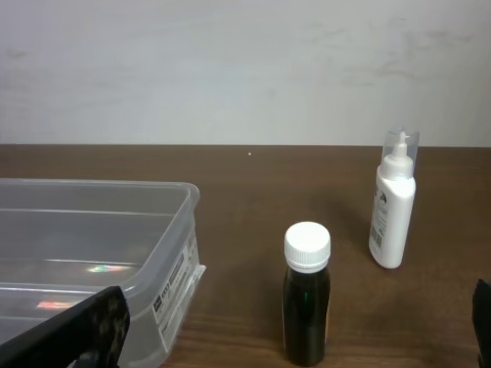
(1) Is the white cap at <306, 235> over 4 centimeters across? Write 1 for yes and 0 for no.
Solution: 0
(2) Would a 2 centimeters gap between the fingers be wide enough for the white spray bottle at <395, 179>? Write 1 for yes and 0 for no.
Solution: 0
(3) If the robot picked up the white cap at <306, 235>, which horizontal direction would it need to carry it to reach the white spray bottle at <395, 179>?
Solution: right
(4) To reach the container at <65, 238>, does the white spray bottle at <395, 179> need to go left or right, judging by the image?
Solution: left
(5) Toward the white cap at <306, 235>: does the container at <65, 238> go closer to the camera or farther from the camera?
Solution: closer
(6) Looking at the picture, is the white cap at <306, 235> down or up from the white spray bottle at <395, 179>? Just say which.
Solution: down
